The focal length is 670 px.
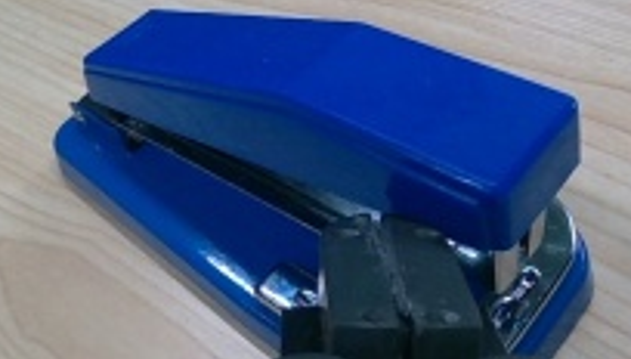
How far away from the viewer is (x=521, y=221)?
0.08 metres

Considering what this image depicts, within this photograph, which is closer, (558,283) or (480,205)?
(480,205)

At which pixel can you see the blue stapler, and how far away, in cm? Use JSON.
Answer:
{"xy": [317, 159], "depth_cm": 9.8}

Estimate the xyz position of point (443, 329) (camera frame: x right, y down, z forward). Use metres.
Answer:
(0.015, 0.017, 0.074)

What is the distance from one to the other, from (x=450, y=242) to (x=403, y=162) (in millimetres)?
13

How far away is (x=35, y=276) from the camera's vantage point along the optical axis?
164 millimetres

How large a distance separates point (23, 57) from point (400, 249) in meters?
0.18

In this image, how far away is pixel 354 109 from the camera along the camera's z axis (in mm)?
95

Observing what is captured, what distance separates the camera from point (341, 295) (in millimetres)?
82

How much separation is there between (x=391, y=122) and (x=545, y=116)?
2.0 centimetres

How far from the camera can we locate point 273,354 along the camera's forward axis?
0.456 ft

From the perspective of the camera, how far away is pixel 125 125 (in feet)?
0.57

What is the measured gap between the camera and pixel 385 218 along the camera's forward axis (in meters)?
0.10

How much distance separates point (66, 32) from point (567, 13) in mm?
162

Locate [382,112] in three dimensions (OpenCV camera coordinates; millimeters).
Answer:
(9, -9, 91)

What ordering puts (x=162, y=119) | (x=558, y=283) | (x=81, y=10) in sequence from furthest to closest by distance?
(x=81, y=10)
(x=162, y=119)
(x=558, y=283)

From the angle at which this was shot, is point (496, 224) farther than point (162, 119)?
No

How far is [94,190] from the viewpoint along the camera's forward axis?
0.17 m
